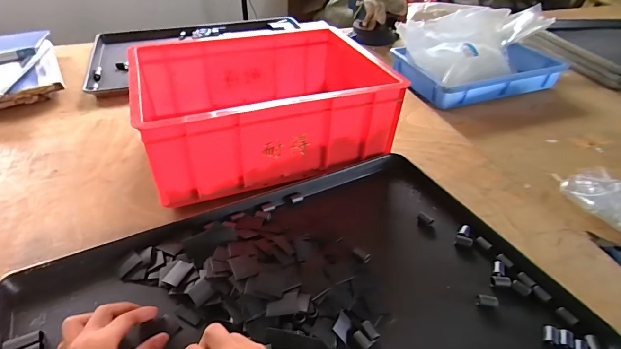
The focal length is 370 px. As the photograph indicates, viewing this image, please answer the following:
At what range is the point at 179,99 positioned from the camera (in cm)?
72.6

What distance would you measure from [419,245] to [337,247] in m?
0.121

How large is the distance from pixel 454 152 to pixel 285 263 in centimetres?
43.2

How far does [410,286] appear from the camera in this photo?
1.517 ft

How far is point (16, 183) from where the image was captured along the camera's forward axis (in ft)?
1.929

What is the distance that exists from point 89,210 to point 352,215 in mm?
401

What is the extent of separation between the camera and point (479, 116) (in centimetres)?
84.2

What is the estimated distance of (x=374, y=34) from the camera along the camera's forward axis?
117.5 cm

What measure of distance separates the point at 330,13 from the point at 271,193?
2.314m

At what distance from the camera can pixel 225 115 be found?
485 millimetres

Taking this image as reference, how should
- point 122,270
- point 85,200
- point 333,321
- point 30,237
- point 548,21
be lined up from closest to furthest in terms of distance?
point 333,321 < point 122,270 < point 30,237 < point 85,200 < point 548,21

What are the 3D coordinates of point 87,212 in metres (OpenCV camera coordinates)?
(-0.340, 0.058, 0.548)

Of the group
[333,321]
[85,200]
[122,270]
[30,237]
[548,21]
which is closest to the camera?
[333,321]

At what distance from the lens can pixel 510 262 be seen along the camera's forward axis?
485mm

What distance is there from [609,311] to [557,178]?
0.880 ft

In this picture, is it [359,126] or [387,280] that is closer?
[387,280]

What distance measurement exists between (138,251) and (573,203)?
0.696 metres

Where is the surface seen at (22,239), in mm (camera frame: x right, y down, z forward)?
(-402, 92, 499)

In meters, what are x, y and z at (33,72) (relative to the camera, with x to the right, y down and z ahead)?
(-0.627, -0.230, 0.818)

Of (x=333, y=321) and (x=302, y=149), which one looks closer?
(x=333, y=321)

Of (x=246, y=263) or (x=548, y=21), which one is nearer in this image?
(x=246, y=263)

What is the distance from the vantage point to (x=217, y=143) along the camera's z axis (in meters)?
0.501

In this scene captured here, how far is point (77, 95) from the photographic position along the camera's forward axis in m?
0.813
